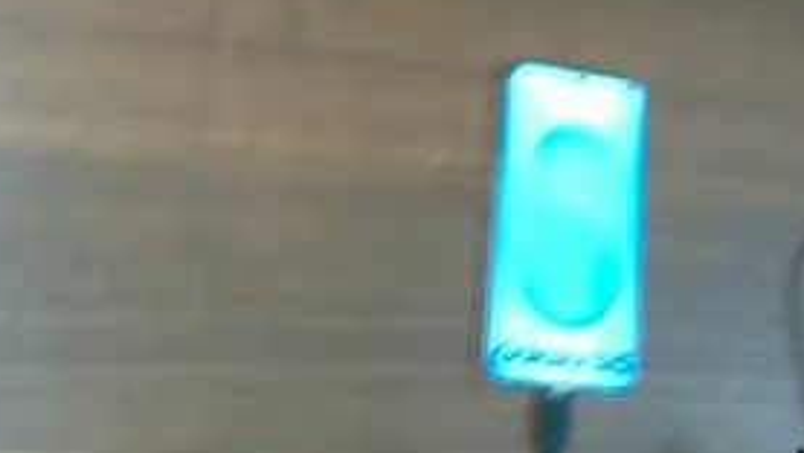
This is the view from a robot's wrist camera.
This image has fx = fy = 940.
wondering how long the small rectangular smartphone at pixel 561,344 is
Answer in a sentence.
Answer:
The real-world length of the small rectangular smartphone at pixel 561,344 comes to approximately 5.7 inches.
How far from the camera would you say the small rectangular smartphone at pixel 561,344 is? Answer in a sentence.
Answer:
The small rectangular smartphone at pixel 561,344 has a depth from the camera of 16.6 inches.
